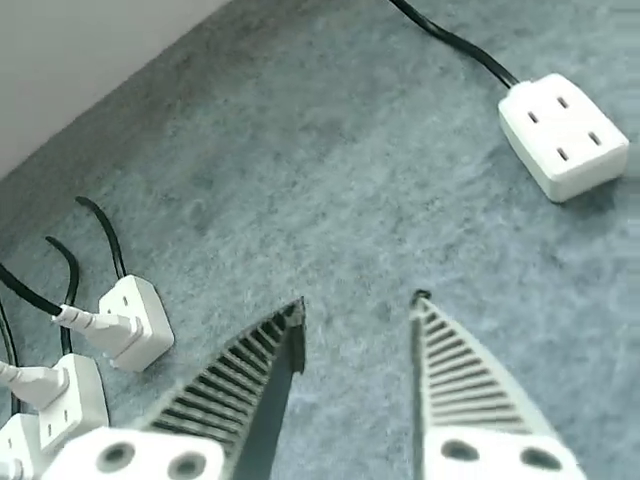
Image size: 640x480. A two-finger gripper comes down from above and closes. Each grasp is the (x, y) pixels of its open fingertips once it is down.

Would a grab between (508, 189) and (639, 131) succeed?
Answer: Yes

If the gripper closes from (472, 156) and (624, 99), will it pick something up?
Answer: Yes

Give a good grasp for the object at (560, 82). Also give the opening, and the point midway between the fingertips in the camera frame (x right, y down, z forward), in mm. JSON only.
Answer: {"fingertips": [[493, 168], [617, 106]], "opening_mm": 52, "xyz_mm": [98, -42, 190]}

